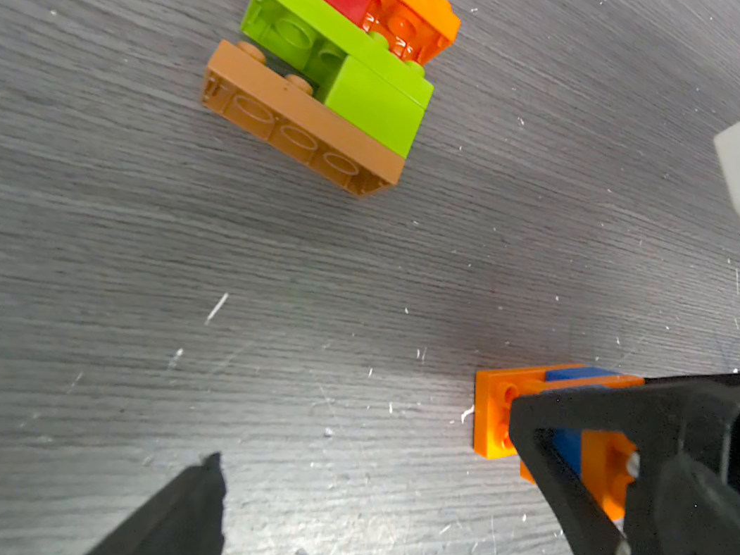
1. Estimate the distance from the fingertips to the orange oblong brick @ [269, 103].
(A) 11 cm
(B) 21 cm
(A)
